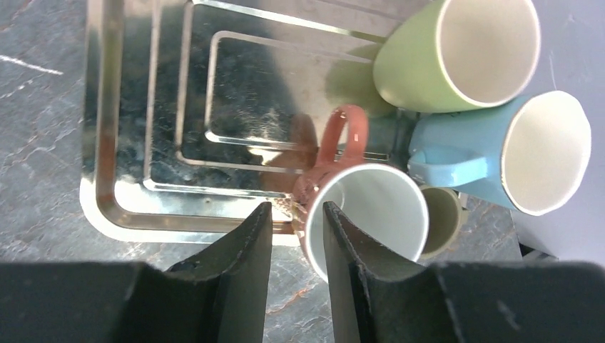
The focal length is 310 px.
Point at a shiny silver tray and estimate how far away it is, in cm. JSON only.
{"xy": [221, 78], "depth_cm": 25.2}
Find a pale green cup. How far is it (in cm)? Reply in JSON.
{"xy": [456, 61], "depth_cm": 25.0}
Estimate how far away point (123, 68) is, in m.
0.232
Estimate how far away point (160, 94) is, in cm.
24.2
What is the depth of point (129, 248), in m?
0.252
